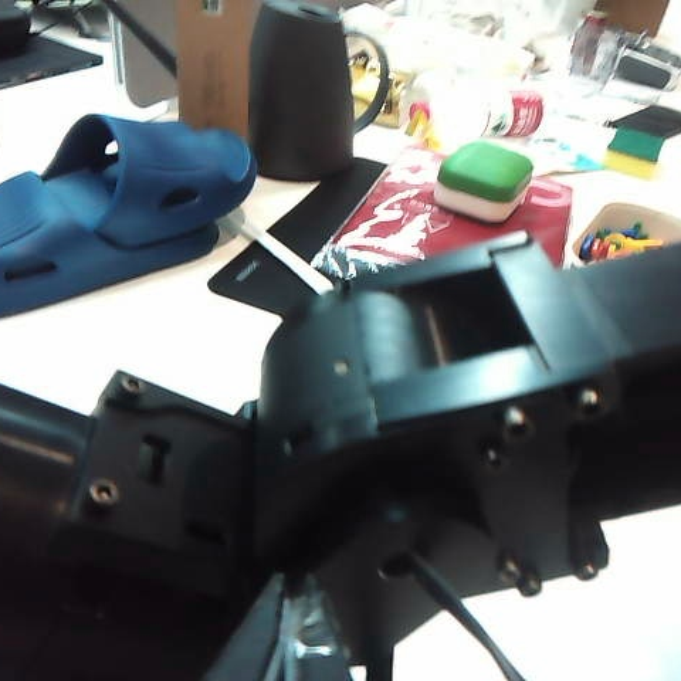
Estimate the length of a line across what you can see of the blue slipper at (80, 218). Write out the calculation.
Real size ≈ 12.5 cm
Edge pixels: (59, 150), (101, 285)
Size in pixels = √((101 - 59)² + (285 - 150)²) = 141 px
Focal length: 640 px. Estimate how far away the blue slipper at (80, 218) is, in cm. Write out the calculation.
Depth = focal length · real size / size in pixels = 640 · 12.5 / 141 = 56.7 cm
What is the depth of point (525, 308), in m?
0.13
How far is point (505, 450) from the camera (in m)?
0.11
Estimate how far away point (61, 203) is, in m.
0.51
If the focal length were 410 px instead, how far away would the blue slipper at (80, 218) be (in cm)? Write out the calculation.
Depth = focal length · real size / size in pixels = 410 · 12.5 / 141 = 36.3 cm
